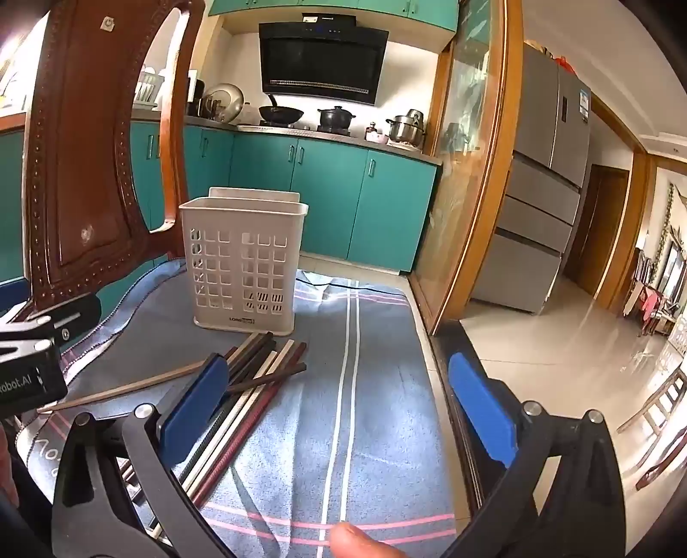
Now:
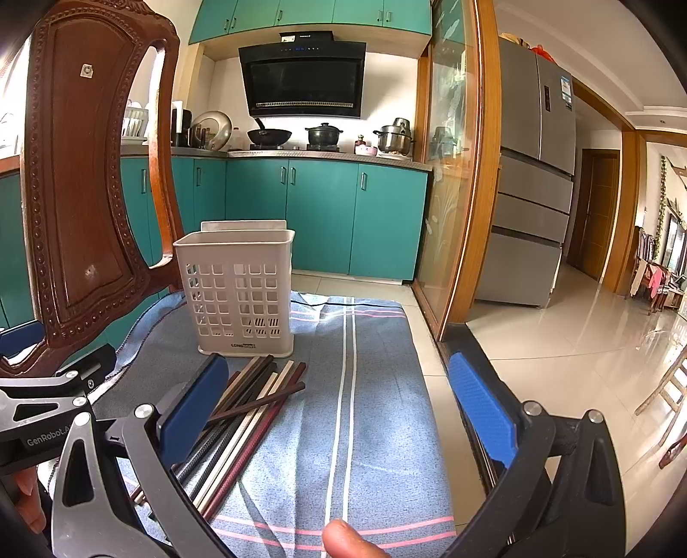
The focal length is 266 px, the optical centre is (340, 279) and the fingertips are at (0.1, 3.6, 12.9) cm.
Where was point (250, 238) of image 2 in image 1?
[261, 207]
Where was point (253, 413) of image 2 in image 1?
[250, 393]
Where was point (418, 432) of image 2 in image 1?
[421, 424]
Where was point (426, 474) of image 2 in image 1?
[428, 469]
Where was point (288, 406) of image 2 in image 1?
[286, 388]
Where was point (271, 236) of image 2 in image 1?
[283, 207]
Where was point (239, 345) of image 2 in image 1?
[238, 319]
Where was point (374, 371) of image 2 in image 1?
[376, 358]
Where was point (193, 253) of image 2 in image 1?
[198, 218]
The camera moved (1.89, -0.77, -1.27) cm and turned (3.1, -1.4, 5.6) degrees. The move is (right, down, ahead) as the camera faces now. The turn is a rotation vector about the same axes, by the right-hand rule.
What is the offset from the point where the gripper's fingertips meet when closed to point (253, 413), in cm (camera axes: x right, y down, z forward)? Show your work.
In image 1: (250, 393)
Lens distortion: too large to triangulate
Depth by eye ≈ 23.9 cm
Right of the camera ≈ -8.9 cm
Down from the camera ≈ 14.0 cm
From the fingertips = (right, down, depth) − fingertips = (-8.9, 14.0, 23.9) − (0.1, 3.6, 12.9) = (-9.0, 10.4, 11.0) cm
If I closed now, would that point be between the fingertips? no
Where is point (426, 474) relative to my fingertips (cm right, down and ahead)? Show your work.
In image 1: (428, 469)
Lens distortion: too large to triangulate
Depth by eye ≈ 16.7 cm
Right of the camera ≈ 7.2 cm
Down from the camera ≈ 16.3 cm
From the fingertips = (right, down, depth) − fingertips = (7.2, 16.3, 16.7) − (0.1, 3.6, 12.9) = (7.1, 12.7, 3.8) cm
If I closed now, would that point be between the fingertips? no
